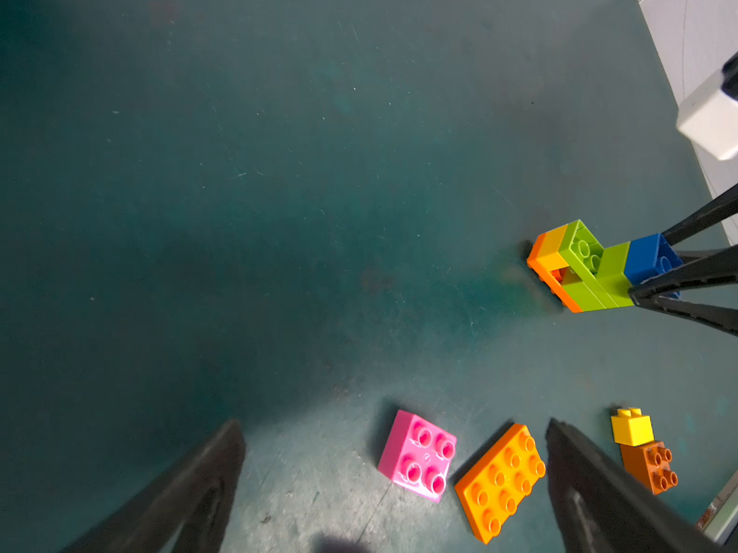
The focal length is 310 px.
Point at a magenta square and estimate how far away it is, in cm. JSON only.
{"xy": [419, 449], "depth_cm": 16.4}
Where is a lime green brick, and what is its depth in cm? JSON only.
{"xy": [612, 278], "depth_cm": 22.1}
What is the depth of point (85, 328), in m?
0.129
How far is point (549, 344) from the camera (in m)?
0.247
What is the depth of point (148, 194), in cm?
15.0
